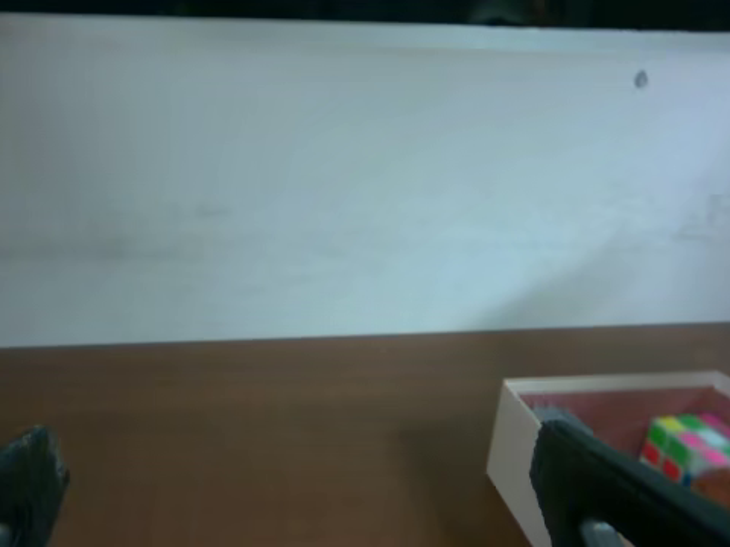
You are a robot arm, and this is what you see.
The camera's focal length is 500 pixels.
From the end effector fingertips to the cube at x=712, y=447 it is 0.430 metres.
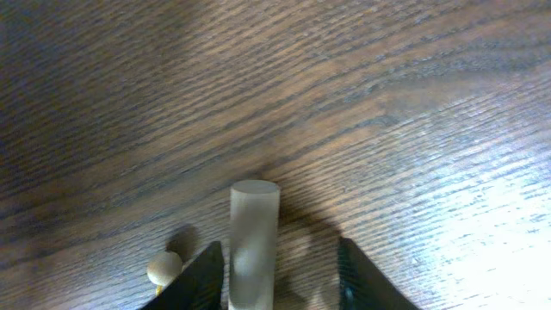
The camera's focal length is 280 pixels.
From the end effector fingertips to the small bead at x=164, y=267 it is 0.039 metres.
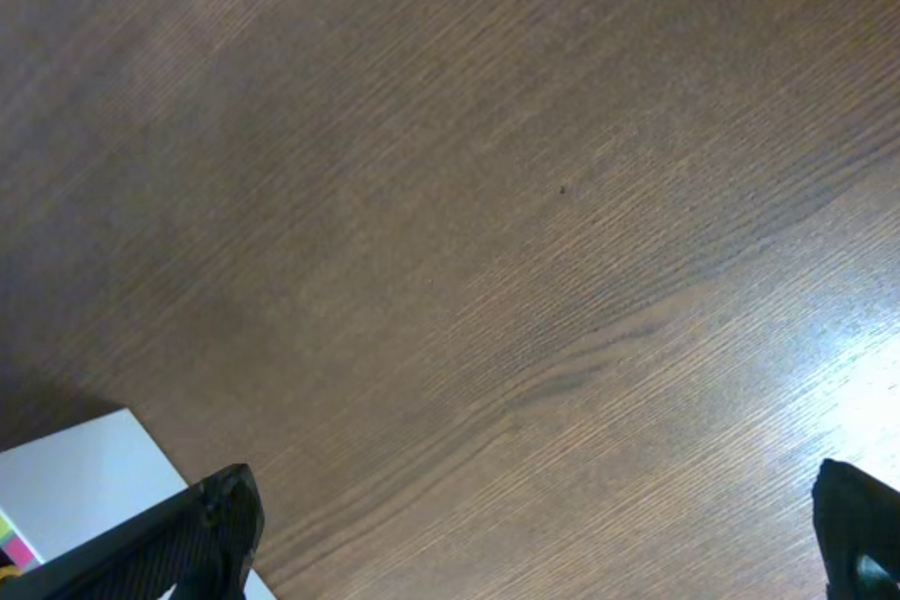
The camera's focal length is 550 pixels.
From the end effector fingertips to the box at x=73, y=474 it is 0.304 metres.
